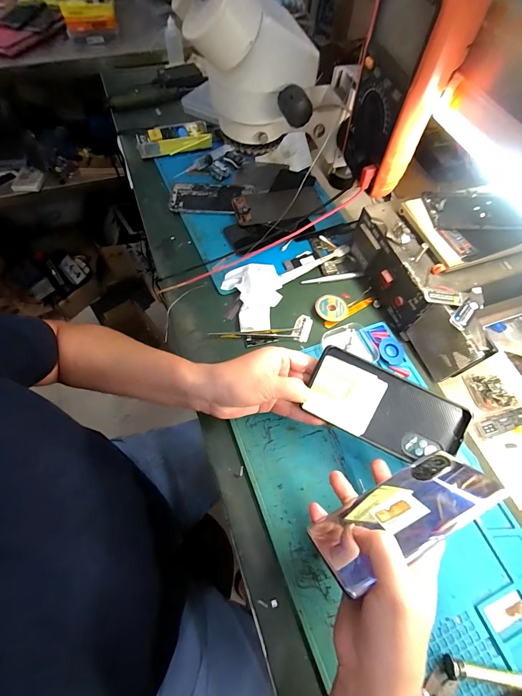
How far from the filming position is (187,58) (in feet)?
2.41

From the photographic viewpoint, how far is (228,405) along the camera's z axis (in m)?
0.32

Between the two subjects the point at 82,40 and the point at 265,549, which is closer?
the point at 265,549

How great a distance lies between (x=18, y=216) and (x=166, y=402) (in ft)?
5.69

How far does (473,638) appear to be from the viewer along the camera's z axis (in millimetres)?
297

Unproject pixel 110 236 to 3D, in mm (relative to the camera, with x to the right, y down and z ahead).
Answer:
(-624, -462, 1317)

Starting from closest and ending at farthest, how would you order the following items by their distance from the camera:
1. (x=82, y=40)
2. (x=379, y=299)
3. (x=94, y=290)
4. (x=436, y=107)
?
1. (x=436, y=107)
2. (x=379, y=299)
3. (x=82, y=40)
4. (x=94, y=290)

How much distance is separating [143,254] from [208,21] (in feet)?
3.48

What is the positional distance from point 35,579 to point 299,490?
237 millimetres

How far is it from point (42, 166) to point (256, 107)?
34.93 inches

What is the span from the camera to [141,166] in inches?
23.51

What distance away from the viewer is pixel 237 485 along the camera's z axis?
0.35 metres

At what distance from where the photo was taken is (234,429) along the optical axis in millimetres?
375

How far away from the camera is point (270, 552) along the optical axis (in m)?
0.32

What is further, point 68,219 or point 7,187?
point 68,219

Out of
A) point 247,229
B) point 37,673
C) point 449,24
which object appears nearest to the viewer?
point 37,673

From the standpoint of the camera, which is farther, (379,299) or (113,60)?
(113,60)

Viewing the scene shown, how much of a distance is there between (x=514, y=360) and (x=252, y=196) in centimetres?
48.1

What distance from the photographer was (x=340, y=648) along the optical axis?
23.4cm

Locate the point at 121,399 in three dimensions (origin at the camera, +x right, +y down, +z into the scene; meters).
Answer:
(-0.499, 0.184, 1.135)

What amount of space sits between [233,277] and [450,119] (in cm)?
30.2

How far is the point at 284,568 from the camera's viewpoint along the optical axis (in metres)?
0.32

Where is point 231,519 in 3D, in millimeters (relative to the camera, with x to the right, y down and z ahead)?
(-32, 180, 335)
